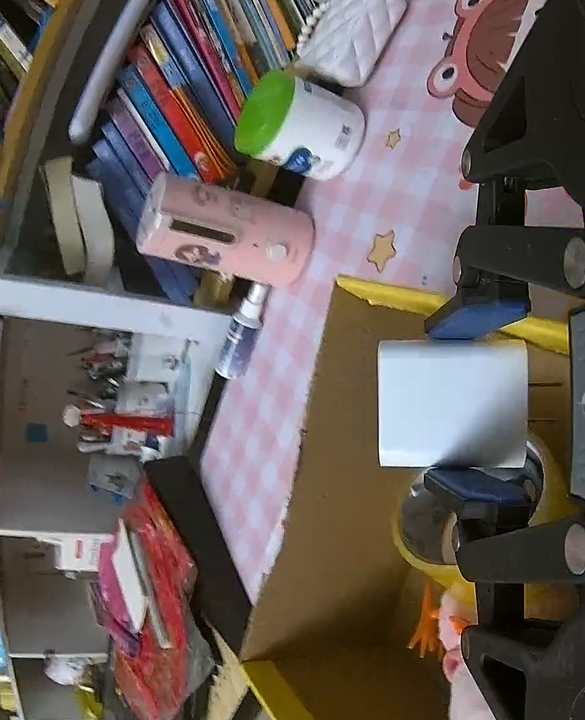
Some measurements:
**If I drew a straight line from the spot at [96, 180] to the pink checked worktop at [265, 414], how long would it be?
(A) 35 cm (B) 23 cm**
(A)

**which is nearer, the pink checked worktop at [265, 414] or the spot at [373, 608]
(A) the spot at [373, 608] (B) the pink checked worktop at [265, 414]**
(A)

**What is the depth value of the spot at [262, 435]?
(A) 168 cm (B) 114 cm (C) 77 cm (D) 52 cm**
(D)

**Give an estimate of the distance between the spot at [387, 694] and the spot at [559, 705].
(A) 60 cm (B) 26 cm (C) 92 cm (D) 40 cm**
(B)

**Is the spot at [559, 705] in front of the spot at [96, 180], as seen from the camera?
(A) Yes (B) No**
(A)

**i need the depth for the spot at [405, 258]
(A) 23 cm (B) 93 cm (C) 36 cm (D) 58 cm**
(C)

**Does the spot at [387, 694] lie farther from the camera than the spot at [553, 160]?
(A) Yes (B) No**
(A)

